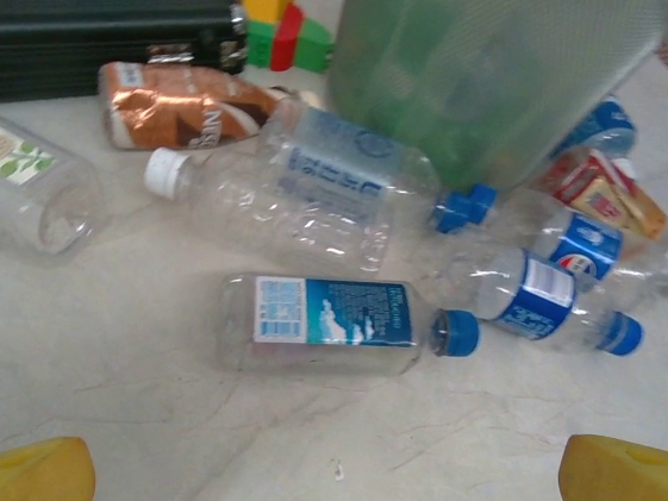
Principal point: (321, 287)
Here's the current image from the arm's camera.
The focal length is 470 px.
> what's the x/y/z offset of the blue-capped bottle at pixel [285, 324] from the fingertips in cm? camera axes: x right, y down, z forward
(-2.1, -1.5, 16.3)
